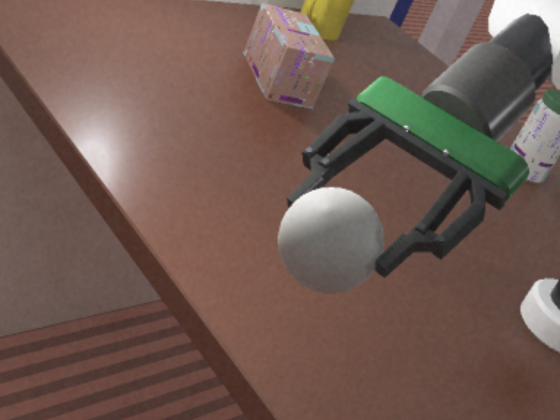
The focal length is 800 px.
Query: Which is at a greater distance from the camera, the ball at pixel (x=331, y=240) or the box at pixel (x=287, y=56)?
Result: The more distant is the box.
Query: how far away is pixel (x=259, y=68) from the camera in this shot
Result: Somewhere near 106.6 cm.
Query: I'd like to know the distance between the box at pixel (x=287, y=56) and the ball at pixel (x=331, y=240).
Result: Approximately 56.7 cm.
Query: Say the depth of pixel (x=503, y=319).
Result: 82.4 cm, roughly.
Query: how far away is pixel (x=440, y=125) from the camera in this shot
Result: About 53.9 cm from the camera.
Query: Depth comparison between pixel (x=557, y=347) and pixel (x=304, y=34): which is farther?
Result: Pixel (x=304, y=34), it's more distant.
Query: How far does pixel (x=199, y=139) lie from the point of view of this shot?
Result: Looks like 89.8 cm.
Query: How far does pixel (x=259, y=28) lie from the point of view of this shot?
Result: Close to 108.2 cm.
